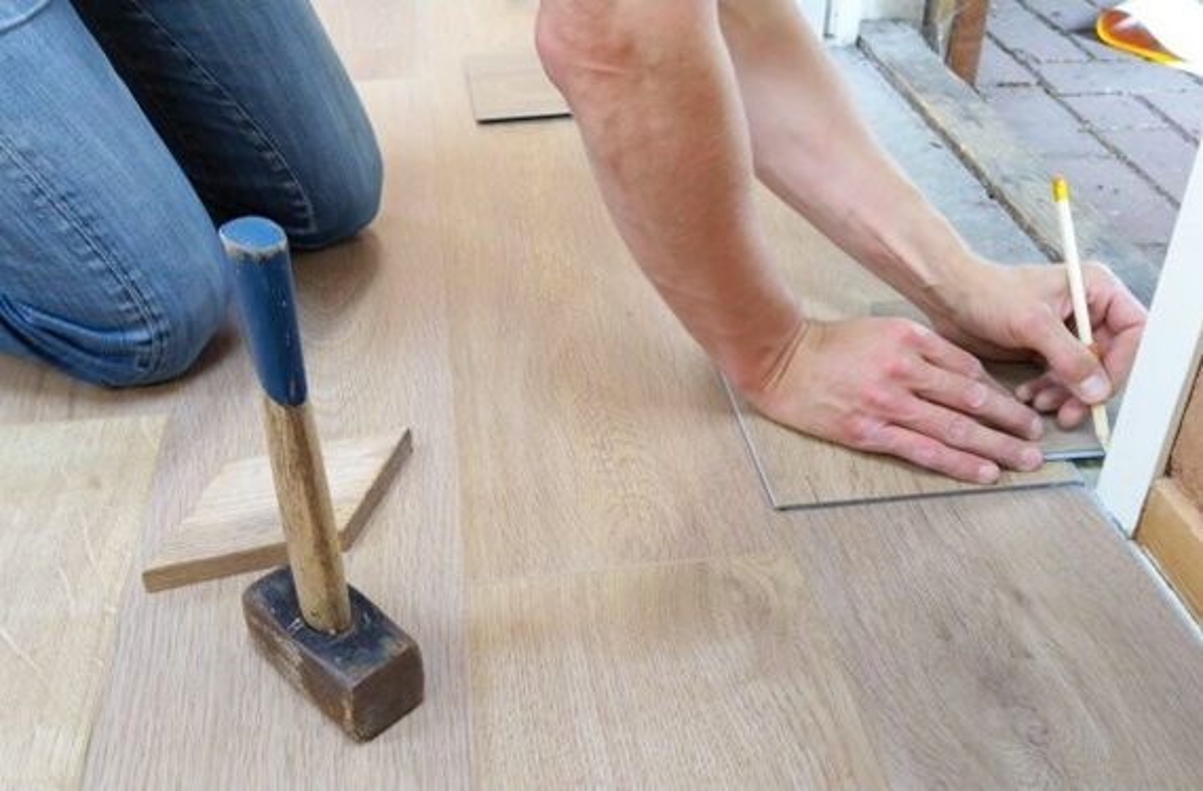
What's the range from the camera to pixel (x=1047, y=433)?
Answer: 107.7 cm
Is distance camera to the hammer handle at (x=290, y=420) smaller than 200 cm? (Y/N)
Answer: Y
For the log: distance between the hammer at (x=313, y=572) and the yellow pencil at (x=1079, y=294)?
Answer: 47.2 cm
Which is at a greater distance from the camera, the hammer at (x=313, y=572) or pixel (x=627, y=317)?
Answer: pixel (x=627, y=317)
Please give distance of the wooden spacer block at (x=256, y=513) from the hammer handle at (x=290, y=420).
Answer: 20.2 cm
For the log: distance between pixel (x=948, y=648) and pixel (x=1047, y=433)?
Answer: 18.6 cm
